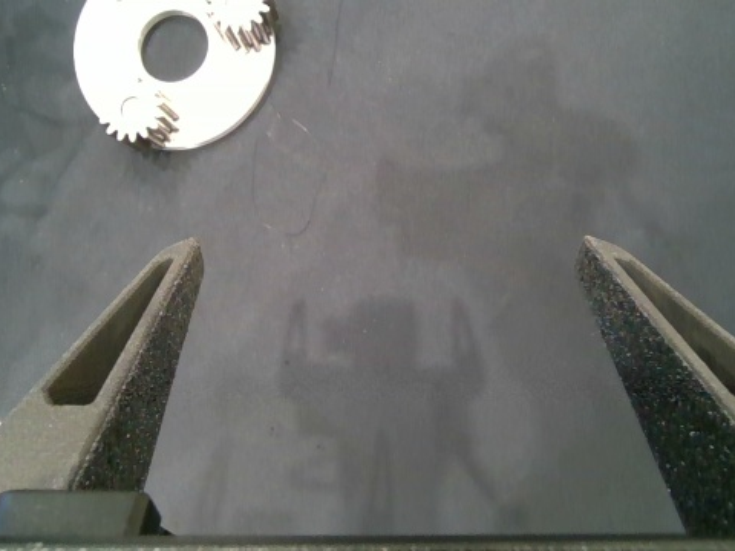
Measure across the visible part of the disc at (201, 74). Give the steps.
Real size ≈ 13.3 cm
Opposite edges: (77, 74), (271, 74)
Size in pixels = 271 - 77 = 194 px
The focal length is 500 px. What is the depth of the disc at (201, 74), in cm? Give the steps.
Depth = focal length × real size / size in pixels = 500 × 13.3 / 194 = 34.3 cm
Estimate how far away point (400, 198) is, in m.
0.326
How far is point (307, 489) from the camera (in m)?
0.325
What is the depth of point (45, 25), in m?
0.347
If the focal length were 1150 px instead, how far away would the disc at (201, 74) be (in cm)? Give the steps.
Depth = focal length × real size / size in pixels = 1150 × 13.3 / 194 = 78.8 cm
